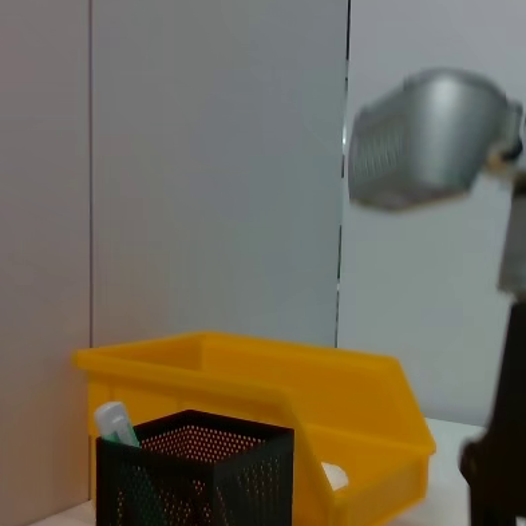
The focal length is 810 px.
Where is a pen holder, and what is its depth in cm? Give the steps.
Position in the image: (196, 502)
Opposite edges: (97, 518), (291, 518)
Span in pixels = 291 - 97 = 194 px
Physical span ≈ 9.7 cm
Depth = focal length * physical span / span in pixels = 810 * 9.7 / 194 = 40.5 cm
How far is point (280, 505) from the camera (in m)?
0.417
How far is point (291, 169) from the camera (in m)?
0.834
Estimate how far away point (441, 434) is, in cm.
84.4
